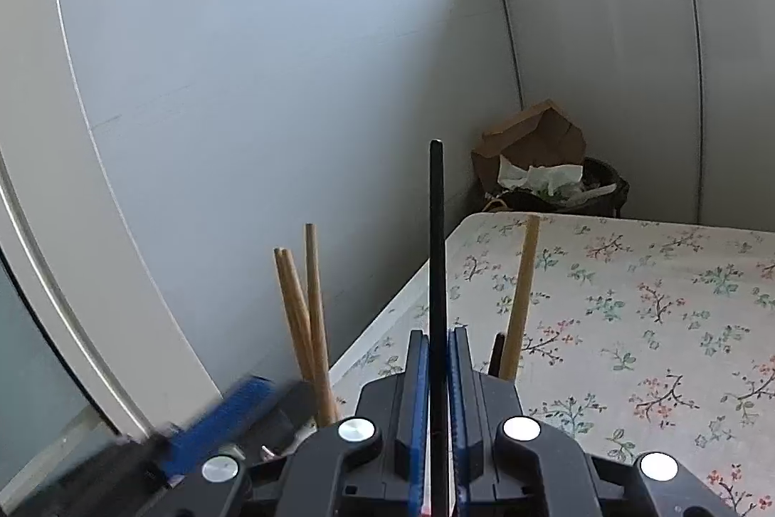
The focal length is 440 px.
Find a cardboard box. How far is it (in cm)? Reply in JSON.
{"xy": [539, 137], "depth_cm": 79.9}
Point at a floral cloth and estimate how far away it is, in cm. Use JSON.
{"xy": [768, 359], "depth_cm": 28.6}
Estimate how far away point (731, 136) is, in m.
0.717
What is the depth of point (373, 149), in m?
0.588
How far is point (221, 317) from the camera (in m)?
0.416
